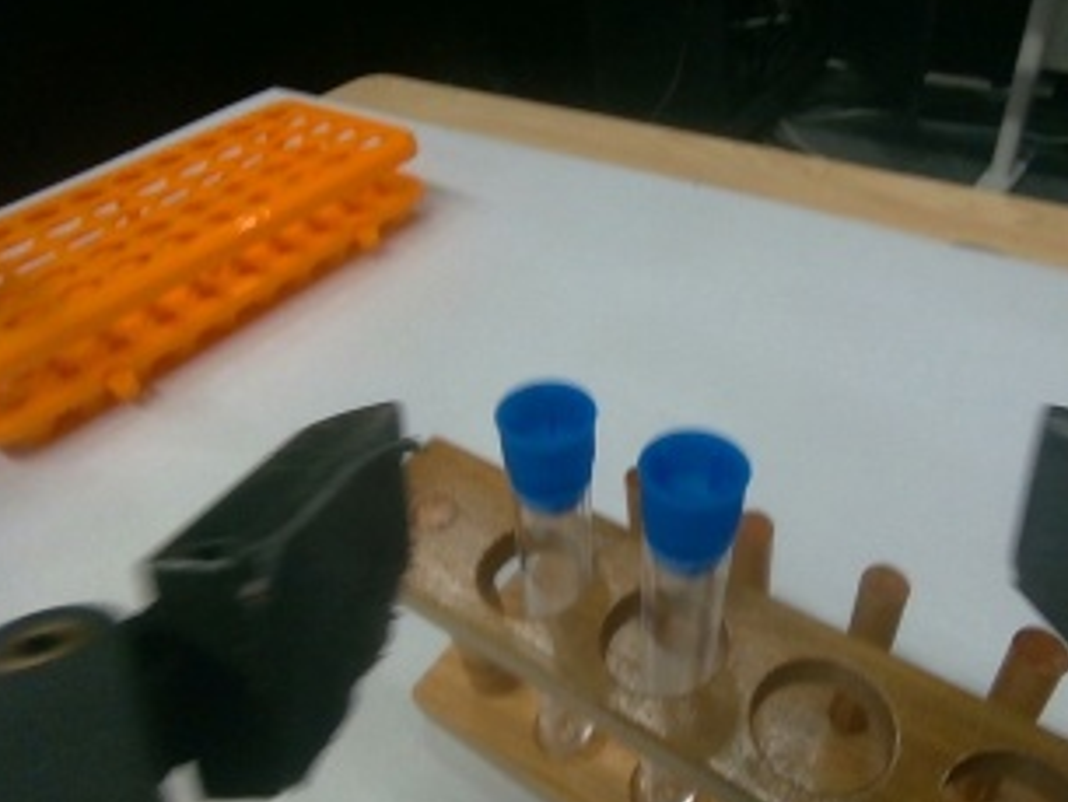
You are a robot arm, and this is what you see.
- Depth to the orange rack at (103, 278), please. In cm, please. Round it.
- 32 centimetres
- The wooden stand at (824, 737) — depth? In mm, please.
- 122 millimetres
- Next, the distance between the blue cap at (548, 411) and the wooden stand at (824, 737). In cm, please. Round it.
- 7 centimetres
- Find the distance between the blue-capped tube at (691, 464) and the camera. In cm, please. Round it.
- 11 centimetres
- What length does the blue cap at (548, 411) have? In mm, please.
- 21 millimetres
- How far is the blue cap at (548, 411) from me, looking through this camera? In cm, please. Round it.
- 13 centimetres
